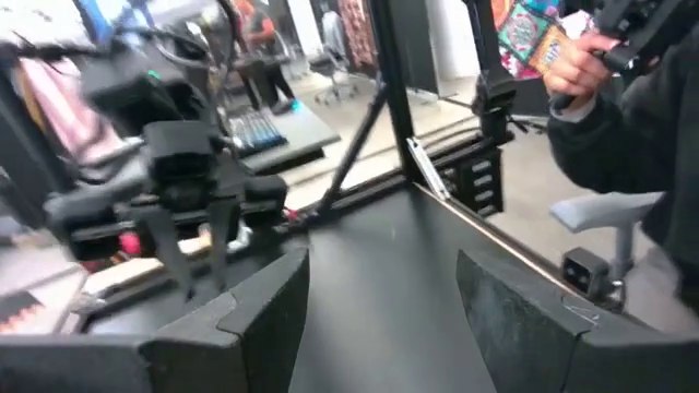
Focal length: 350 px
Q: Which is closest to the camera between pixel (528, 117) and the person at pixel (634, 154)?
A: That's the person at pixel (634, 154).
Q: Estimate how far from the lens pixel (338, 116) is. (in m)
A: Roughly 4.192 meters.
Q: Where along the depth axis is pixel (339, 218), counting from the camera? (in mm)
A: That's 758 millimeters.
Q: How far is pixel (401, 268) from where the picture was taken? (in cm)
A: Maybe 57.8 centimeters.
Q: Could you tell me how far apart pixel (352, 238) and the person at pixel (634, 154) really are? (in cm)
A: I get 48.2 centimeters.
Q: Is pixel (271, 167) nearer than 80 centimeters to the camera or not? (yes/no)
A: no
